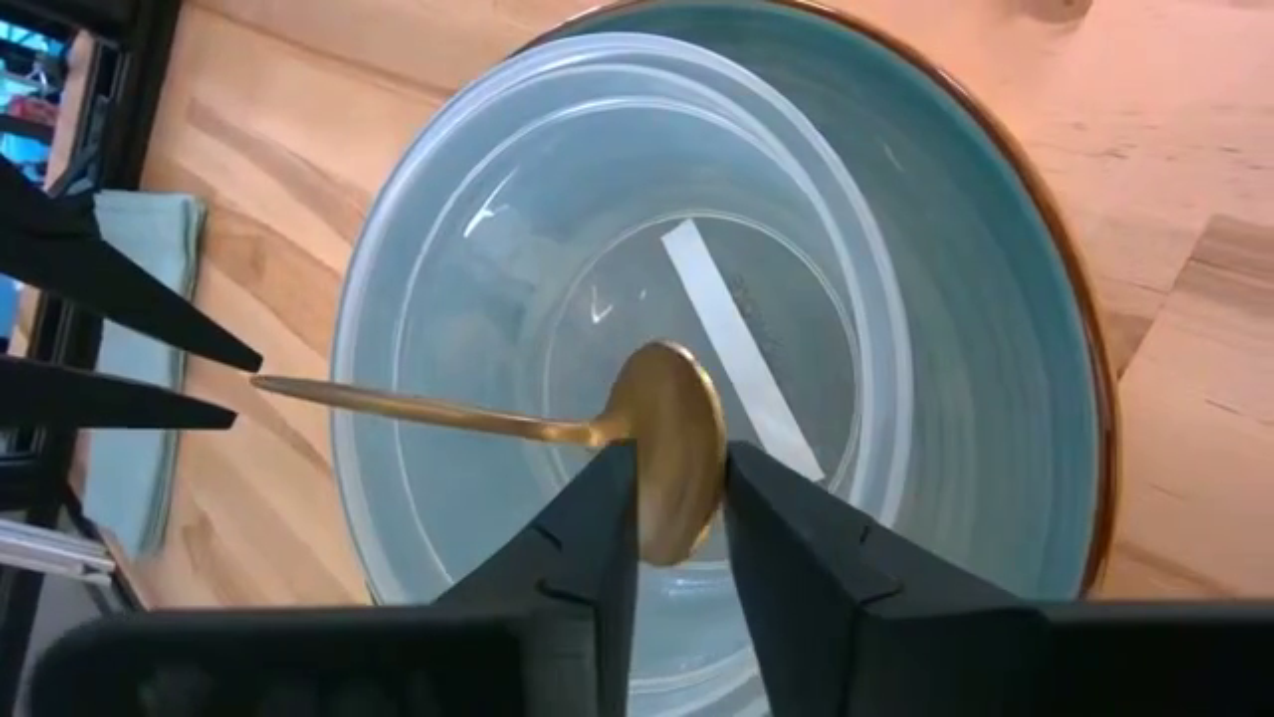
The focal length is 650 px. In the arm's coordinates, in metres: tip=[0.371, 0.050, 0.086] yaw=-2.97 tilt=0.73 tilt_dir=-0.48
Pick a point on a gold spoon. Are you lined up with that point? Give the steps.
Gold spoon: pixel (661, 415)
Spot straight below the gripper: (695, 469)
Offset right in the picture ≈ -0.009 m
Offset up in the picture ≈ 0.009 m
Picture right, in the arm's axes = (cos(yaw), sin(yaw)) = (cos(-2.97), sin(-2.97)) = (-0.985, -0.171)
Picture up, in the arm's axes = (-sin(yaw), cos(yaw)) = (0.171, -0.985)
Move = offset right * picture right + offset up * picture up = -0.009 * (-0.985, -0.171) + 0.009 * (0.171, -0.985) = (0.010, -0.007) m
Target = tip + move = (0.371, 0.050) + (0.010, -0.007) = (0.381, 0.043) m
Length of the move = sqrt(0.010^2 + (-0.007)^2) = 0.012 m
Lined up (within 0.02 m)? 0.012 < 0.02, so yes
